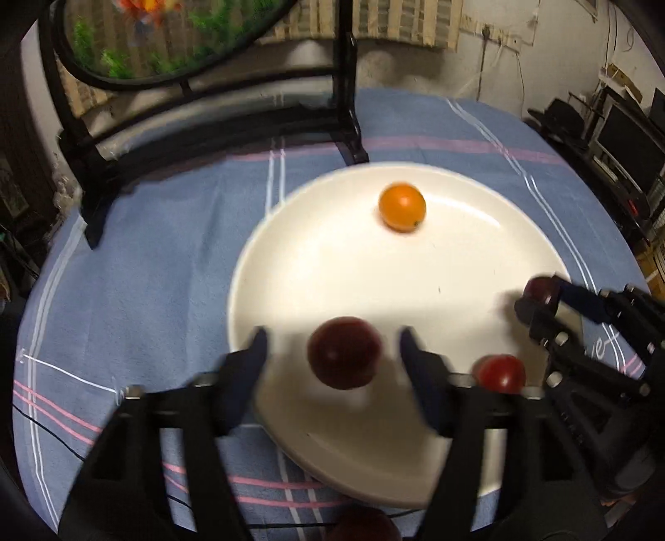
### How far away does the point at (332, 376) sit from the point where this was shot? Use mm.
115 mm

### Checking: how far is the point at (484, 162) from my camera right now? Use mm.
259 mm

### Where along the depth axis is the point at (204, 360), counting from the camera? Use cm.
14.6 cm

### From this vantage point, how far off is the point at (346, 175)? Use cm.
20.6 cm

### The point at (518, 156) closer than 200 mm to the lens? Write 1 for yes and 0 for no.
0

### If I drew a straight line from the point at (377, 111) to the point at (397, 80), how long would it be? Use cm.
62.0 cm

